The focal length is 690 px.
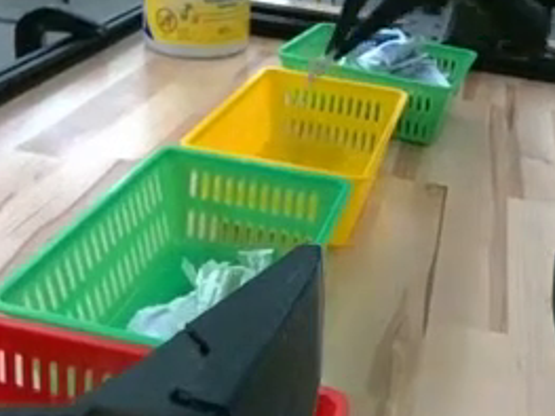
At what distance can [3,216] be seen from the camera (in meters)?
0.467

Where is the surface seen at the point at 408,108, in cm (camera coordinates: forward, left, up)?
(56.2, -11.0, 8.3)

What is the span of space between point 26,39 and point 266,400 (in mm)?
733

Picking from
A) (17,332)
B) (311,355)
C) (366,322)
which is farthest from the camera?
(366,322)

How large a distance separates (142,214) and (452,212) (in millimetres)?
224

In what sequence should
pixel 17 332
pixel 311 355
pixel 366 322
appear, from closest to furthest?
1. pixel 311 355
2. pixel 17 332
3. pixel 366 322

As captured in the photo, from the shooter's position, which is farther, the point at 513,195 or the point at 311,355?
the point at 513,195

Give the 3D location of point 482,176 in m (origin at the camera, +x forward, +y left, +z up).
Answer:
(0.532, -0.164, 0.025)

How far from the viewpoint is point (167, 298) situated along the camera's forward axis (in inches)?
15.87

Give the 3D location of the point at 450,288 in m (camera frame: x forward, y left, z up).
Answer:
(0.415, -0.107, -0.050)

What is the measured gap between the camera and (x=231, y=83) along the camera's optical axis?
67.9cm

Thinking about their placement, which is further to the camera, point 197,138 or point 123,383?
point 197,138

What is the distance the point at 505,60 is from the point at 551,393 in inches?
18.54

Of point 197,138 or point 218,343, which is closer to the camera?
point 218,343

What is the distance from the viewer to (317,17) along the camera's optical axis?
0.818 m

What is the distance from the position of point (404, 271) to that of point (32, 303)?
0.706 feet

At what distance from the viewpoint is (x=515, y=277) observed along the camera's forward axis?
0.424 m

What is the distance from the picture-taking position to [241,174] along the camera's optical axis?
39.8 cm

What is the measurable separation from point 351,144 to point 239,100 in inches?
3.96

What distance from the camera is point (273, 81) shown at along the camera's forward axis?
0.538m

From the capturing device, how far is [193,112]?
61.5 centimetres

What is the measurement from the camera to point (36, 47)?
73.5cm

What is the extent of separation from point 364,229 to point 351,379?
137 mm
